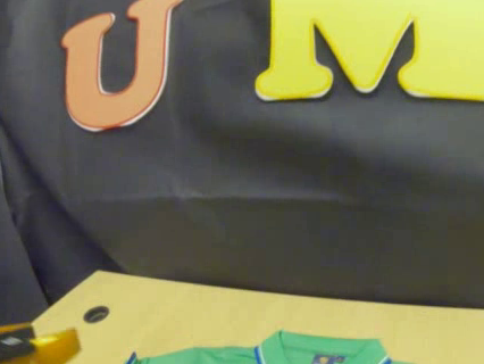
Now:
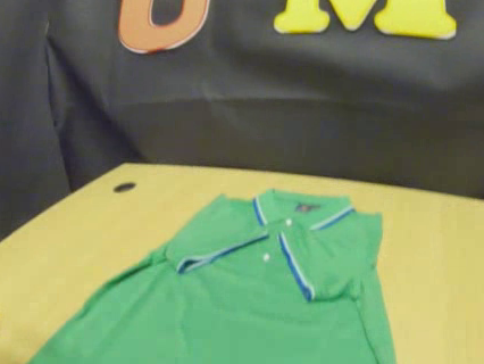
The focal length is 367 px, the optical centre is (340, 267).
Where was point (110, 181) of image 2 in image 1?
[80, 303]
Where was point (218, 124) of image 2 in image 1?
[199, 229]
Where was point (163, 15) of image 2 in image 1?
[114, 77]
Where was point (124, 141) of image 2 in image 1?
[92, 243]
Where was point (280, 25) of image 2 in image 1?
[264, 88]
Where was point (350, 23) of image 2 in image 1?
[363, 82]
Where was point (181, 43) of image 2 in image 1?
[139, 118]
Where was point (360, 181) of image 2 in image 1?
[390, 298]
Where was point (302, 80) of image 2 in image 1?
[303, 170]
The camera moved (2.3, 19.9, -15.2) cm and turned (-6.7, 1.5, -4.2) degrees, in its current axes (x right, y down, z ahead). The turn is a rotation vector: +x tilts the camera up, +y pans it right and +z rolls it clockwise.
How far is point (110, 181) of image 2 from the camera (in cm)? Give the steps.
Same point in image 1: (80, 303)
Lens distortion: too large to triangulate
Depth by eye ≈ 72.9 cm
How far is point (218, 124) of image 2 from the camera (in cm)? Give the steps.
Same point in image 1: (199, 229)
Lens distortion: too large to triangulate
Depth by eye ≈ 72.6 cm
